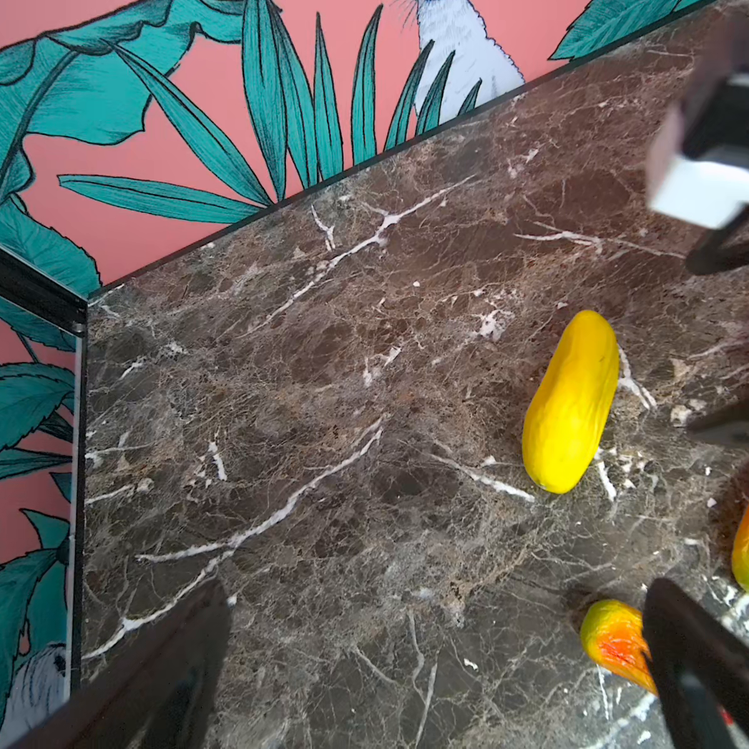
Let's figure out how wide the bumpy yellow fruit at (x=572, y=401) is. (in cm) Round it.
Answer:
Around 5 centimeters, I'd say.
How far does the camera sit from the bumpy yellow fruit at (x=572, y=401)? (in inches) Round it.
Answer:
Around 11 inches.
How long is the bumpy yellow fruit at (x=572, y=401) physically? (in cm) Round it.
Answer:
11 centimeters end to end.
